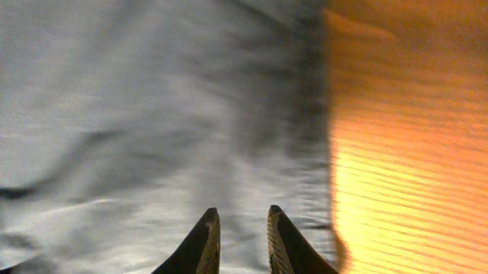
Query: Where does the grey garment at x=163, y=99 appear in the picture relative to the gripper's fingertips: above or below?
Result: In the picture, the grey garment at x=163, y=99 is above the gripper's fingertips.
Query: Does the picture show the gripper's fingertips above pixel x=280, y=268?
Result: Yes.
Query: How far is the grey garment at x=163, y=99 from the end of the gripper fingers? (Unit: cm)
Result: 7.8 cm, roughly.
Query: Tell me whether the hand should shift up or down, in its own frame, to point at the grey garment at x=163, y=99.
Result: It's up.
